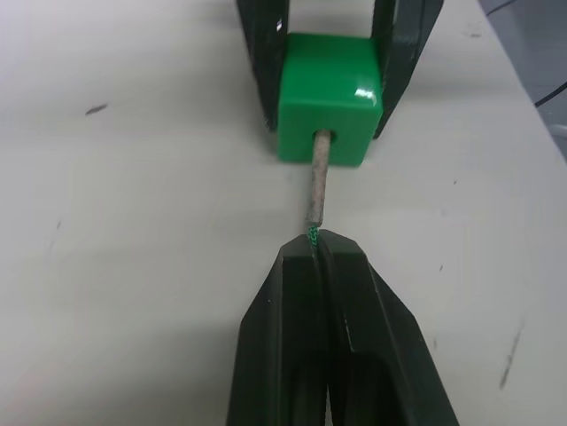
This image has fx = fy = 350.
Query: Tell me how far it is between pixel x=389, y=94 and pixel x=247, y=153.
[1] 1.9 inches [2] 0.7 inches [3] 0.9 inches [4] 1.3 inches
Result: [1]
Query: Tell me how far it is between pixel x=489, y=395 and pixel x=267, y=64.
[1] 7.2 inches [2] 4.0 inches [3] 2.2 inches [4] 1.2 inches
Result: [2]
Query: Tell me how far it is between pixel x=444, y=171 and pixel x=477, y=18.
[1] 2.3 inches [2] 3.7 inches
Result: [2]
